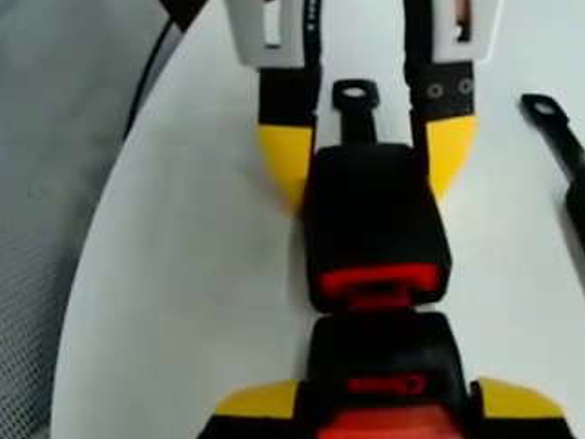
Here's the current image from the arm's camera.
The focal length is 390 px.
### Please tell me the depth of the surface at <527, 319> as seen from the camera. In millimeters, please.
The depth is 131 millimeters.

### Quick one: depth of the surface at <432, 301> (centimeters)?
The surface at <432, 301> sits about 13.3 centimeters away.

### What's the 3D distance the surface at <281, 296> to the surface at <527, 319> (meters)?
Around 0.101 meters, point to point.

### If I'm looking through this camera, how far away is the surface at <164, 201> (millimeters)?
Its depth is about 195 millimeters.

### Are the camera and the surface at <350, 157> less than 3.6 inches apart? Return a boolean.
False

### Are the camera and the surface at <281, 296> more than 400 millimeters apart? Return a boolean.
False

